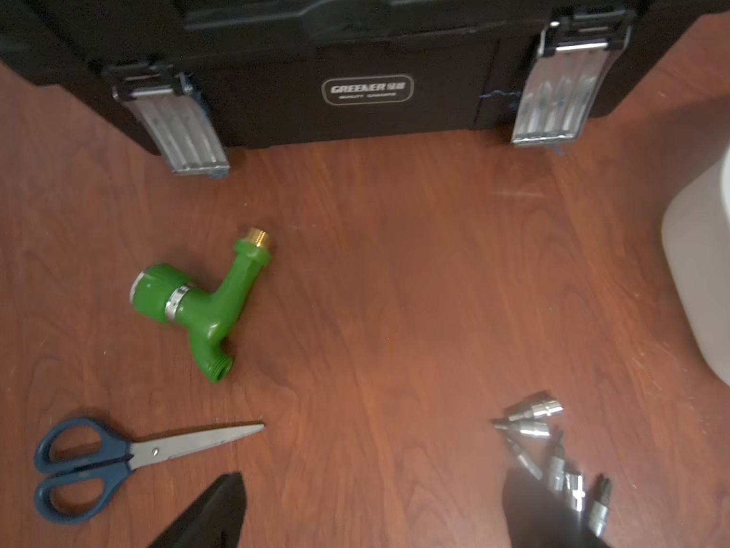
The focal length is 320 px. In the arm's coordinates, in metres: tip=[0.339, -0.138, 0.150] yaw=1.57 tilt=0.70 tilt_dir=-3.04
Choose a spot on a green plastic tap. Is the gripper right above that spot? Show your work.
Green plastic tap: at (202, 300)
Where the gripper would land: (393, 422)
Offset right in the image: about -0.134 m
Offset up in the image: about 0.079 m
Image right, in the arm's axes = (cos(yaw), sin(yaw)) = (cos(1.57), sin(1.57)) = (0.001, 1.000)
Image up, in the arm's axes = (-sin(yaw), cos(yaw)) = (-1.000, 0.001)
Move = offset right * image right + offset up * image up = -0.134 * (0.001, 1.000) + 0.079 * (-1.000, 0.001) = (-0.079, -0.134) m
New position = tip + move = (0.339, -0.138) + (-0.079, -0.134) = (0.260, -0.272) m
Distance to move = sqrt((-0.079)^2 + (-0.134)^2) = 0.156 m
Lined up (within 0.02 m)? 0.156 >= 0.02, so no
